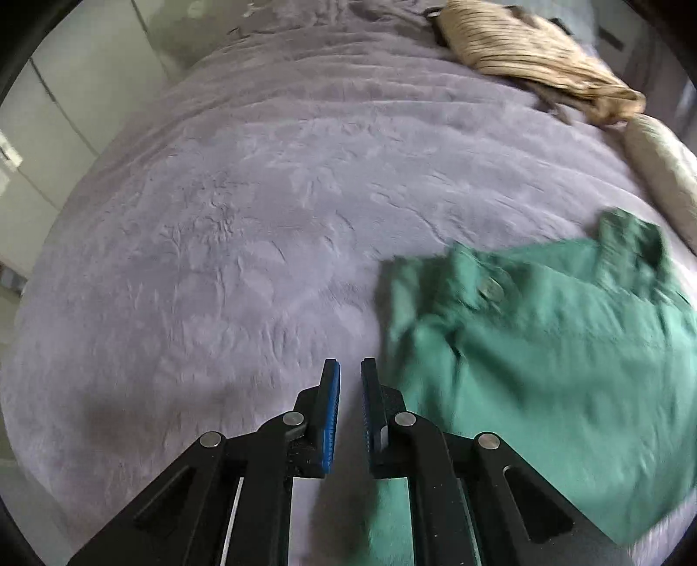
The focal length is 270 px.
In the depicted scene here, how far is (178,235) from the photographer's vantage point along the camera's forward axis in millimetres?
234

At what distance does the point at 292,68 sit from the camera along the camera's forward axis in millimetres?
421

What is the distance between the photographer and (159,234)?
23.9cm

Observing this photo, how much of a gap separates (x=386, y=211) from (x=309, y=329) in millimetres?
119

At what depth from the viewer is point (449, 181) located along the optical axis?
0.760 feet

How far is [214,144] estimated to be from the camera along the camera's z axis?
11.87 inches

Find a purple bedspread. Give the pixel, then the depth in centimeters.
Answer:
(261, 217), 23.2 centimeters

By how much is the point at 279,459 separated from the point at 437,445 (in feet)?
0.138

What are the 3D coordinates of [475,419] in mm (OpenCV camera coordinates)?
(77, 76, 138)

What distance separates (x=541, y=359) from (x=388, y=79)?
1.511 ft

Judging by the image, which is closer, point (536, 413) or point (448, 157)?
point (536, 413)

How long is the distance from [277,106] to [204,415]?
41.4cm

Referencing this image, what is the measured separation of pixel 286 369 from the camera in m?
0.170

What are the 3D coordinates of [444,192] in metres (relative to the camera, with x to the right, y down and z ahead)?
(0.088, -0.095, 0.226)

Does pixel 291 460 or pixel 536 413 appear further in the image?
pixel 536 413

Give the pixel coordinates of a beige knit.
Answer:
(536, 57)

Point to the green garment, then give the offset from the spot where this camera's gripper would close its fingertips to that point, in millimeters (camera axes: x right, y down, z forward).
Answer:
(544, 348), offset (135, 2, 17)

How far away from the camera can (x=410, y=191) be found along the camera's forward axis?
22.9 cm

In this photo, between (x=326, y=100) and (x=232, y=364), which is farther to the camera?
(x=326, y=100)

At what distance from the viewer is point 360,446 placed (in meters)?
0.147
